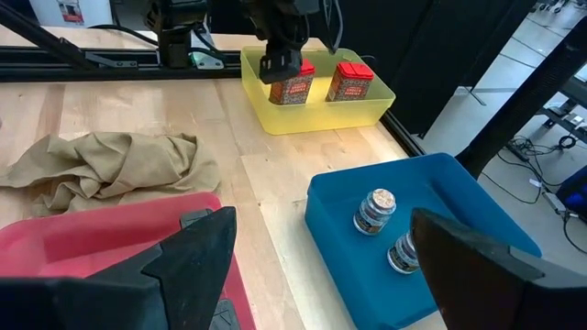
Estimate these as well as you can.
[request] How far away does the blue tray at 388,299 sit from the point where this was shot? (in cm)
[reply] approximately 34.9 cm
[request] How far away does the silver-lidded tin at 371,216 sit from the point where this was shot? (in cm)
[reply] approximately 38.0 cm
[request] Is the blue tray at 388,299 to the gripper's left or to its right?
[reply] right
[request] How far sideways must you move the gripper to be aligned with the silver-lidded tin at 371,216? (in cm)
[reply] right: 8.9 cm
